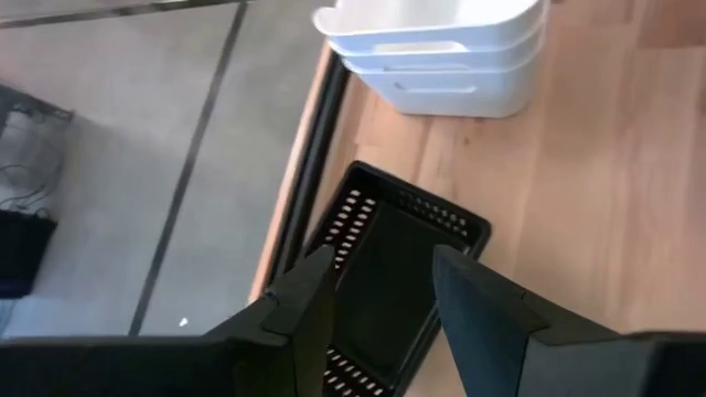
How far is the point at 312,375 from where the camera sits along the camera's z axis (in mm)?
73

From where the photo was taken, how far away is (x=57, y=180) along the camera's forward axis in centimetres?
231.0

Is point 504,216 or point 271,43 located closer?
point 504,216

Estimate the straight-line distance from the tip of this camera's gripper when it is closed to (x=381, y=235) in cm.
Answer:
20.4

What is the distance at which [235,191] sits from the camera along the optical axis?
161.5 cm

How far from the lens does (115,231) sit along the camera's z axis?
193.1cm

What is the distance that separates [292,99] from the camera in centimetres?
160.8

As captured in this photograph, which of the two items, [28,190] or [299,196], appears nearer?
[299,196]

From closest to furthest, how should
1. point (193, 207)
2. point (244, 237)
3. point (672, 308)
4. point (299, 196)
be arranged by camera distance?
1. point (672, 308)
2. point (299, 196)
3. point (244, 237)
4. point (193, 207)

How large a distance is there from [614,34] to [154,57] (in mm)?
2512

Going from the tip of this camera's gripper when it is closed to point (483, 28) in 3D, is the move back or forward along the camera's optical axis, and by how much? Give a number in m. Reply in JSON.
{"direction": "forward", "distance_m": 0.076}

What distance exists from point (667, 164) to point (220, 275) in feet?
5.12

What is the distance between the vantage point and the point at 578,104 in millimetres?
274

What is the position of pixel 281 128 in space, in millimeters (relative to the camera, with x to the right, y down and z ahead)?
(-329, -325, 1592)

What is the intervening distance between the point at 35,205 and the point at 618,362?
3040 millimetres

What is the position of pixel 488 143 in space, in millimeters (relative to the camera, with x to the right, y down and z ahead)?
(110, -48, 296)

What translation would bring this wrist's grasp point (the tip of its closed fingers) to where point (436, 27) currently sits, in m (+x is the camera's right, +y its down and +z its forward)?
(0.035, -0.116, 0.088)

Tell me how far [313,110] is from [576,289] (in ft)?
0.92

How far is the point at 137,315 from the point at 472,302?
201.1 cm

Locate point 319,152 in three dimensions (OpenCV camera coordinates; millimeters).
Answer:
(-36, -48, 354)

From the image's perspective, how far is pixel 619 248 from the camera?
0.791 ft

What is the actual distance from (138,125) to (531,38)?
2.35 meters

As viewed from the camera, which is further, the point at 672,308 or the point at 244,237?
the point at 244,237

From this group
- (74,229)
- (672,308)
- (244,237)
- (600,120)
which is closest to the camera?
(672,308)

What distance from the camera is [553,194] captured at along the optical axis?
0.27 meters

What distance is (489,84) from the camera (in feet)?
0.79

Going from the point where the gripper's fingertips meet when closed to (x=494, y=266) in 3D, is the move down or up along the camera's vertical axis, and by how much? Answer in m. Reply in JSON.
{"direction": "down", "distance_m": 0.031}
